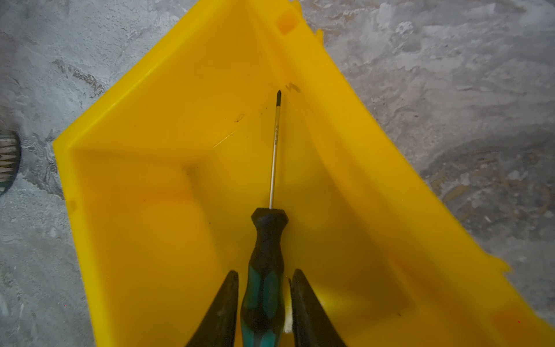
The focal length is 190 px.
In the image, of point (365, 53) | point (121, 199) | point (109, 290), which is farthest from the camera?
point (365, 53)

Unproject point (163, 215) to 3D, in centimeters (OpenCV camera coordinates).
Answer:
(-6.3, 2.6, 12.0)

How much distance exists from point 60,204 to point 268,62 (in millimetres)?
263

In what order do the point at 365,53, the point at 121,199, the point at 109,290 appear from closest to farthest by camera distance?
the point at 109,290
the point at 121,199
the point at 365,53

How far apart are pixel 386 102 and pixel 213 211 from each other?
0.134m

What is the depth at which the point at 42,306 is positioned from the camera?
0.661 ft

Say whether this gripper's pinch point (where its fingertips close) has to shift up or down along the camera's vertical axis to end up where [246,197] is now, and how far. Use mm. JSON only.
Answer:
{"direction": "up", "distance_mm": 32}

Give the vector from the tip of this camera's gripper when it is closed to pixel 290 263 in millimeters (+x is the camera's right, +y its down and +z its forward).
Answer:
(17, 6, 31)

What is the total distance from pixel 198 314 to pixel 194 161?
9.3 centimetres

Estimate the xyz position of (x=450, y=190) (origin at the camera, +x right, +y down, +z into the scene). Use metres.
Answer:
(0.099, 0.010, 0.104)

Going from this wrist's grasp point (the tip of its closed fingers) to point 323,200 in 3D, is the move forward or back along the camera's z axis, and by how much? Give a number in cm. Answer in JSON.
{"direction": "forward", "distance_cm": 2.8}

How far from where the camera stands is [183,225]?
0.419 feet

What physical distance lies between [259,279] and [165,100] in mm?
95

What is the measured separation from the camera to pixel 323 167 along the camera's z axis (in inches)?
4.92

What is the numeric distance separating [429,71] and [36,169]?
394 millimetres

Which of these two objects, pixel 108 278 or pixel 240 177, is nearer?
pixel 108 278

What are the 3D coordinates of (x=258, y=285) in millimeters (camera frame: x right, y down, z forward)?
(-4, 52, 94)

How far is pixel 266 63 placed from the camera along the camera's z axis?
0.106 m

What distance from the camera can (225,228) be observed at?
0.461ft

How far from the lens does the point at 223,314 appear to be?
0.065 meters

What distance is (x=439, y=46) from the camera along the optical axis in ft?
0.373

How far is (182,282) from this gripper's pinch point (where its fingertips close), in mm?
46

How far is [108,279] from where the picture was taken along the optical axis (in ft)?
0.273

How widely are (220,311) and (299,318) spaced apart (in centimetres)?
3.2

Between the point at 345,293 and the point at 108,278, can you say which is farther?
the point at 345,293

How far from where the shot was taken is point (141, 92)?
0.286 ft
